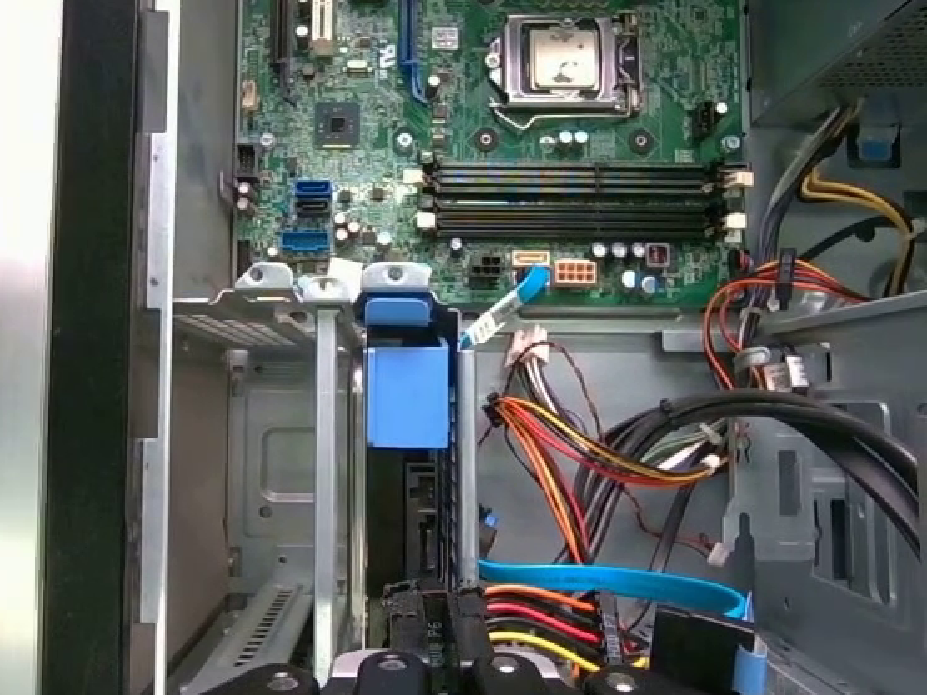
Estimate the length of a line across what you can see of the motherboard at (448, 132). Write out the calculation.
Actual span ~ 24.7 cm
Edges: (239, 132), (741, 132)
Span in the image = 741 - 239 = 502 px
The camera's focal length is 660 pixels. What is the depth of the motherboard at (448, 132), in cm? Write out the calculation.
Depth = focal length * actual span / span in the image = 660 * 24.7 / 502 = 32.5 cm
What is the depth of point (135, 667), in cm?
15.7
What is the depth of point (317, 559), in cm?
17.4
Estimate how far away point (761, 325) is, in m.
0.30
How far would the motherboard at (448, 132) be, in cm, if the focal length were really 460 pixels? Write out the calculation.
Depth = focal length * actual span / span in the image = 460 * 24.7 / 502 = 22.6 cm
